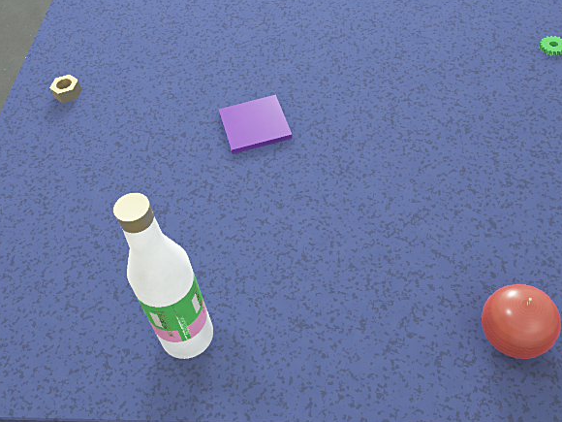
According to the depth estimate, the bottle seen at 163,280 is 569 millimetres from the camera.
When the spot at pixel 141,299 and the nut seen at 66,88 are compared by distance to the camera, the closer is the spot at pixel 141,299.
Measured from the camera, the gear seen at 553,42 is 947 millimetres away.
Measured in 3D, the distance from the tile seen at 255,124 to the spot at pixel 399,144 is 203 millimetres.
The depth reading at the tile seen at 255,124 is 888 millimetres.
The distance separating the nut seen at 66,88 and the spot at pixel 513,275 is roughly 691 millimetres.
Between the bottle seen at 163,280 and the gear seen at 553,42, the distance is 715 millimetres.
